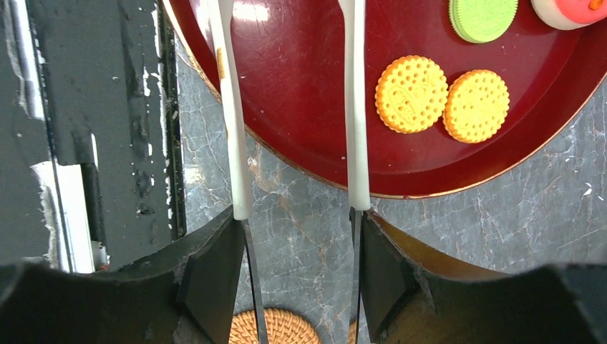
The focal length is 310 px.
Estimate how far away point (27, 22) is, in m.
0.154
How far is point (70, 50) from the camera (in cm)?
16.2
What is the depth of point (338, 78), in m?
0.193
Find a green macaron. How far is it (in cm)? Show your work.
Pixel: (484, 16)
Edge pixels: (450, 21), (512, 21)
Apparent span = 512 - 450 = 62 px
Actual span: about 4.1 cm
Depth = focal length * actual span / apparent span = 310 * 4.1 / 62 = 20.5 cm
